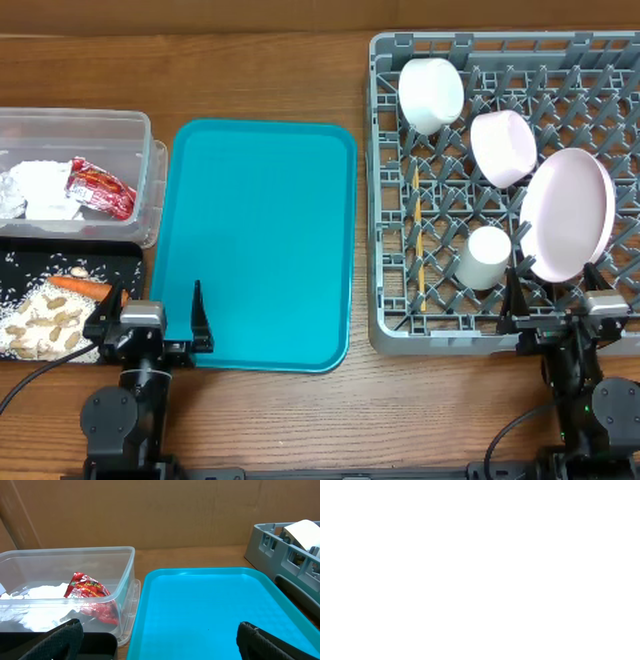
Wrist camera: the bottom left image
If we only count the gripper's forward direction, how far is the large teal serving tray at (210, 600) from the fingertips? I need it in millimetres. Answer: approximately 218 millimetres
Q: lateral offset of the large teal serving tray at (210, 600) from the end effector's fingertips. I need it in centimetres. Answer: right by 10.8 centimetres
